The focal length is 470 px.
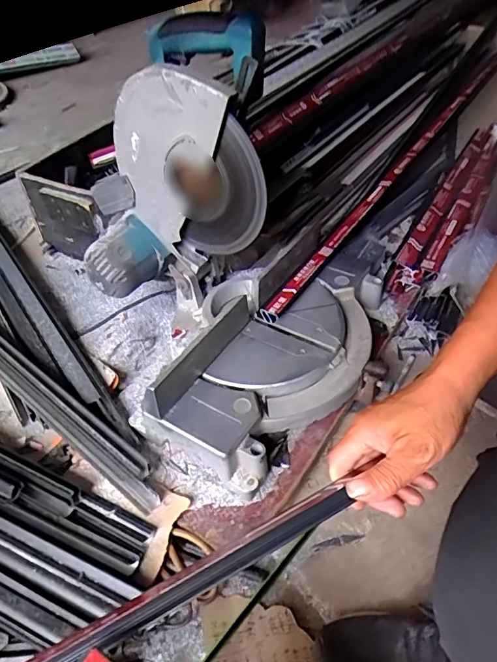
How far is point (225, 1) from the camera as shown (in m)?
2.269

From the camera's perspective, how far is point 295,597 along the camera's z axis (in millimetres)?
584

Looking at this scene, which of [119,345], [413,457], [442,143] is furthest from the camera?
[442,143]

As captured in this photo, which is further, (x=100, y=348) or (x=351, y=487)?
(x=100, y=348)

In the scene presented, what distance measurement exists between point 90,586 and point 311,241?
0.636 metres

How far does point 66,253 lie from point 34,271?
8.2 cm

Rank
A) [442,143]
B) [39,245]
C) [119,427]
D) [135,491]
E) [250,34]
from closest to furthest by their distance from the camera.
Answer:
1. [250,34]
2. [135,491]
3. [119,427]
4. [39,245]
5. [442,143]

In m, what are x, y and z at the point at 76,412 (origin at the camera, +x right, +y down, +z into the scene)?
(-0.260, 0.124, 0.718)

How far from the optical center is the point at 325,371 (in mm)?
725

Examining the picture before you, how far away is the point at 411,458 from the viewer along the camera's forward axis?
0.382m

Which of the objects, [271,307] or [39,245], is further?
[39,245]

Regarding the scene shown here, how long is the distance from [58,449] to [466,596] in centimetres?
65.5

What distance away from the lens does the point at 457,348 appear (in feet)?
1.330

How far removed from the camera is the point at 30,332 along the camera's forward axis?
87.0cm

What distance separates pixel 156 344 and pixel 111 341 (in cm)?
8.2

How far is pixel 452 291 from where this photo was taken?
35.35 inches

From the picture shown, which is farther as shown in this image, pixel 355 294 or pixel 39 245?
pixel 39 245

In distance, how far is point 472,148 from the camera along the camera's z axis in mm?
1361

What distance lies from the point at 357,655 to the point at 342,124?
1277 millimetres

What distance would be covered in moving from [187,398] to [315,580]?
288 mm

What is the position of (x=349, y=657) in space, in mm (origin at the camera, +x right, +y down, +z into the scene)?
(107, 344, 500)

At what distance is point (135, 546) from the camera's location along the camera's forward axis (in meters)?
0.591

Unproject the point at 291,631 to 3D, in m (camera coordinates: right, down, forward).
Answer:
(0.051, 0.350, 0.553)
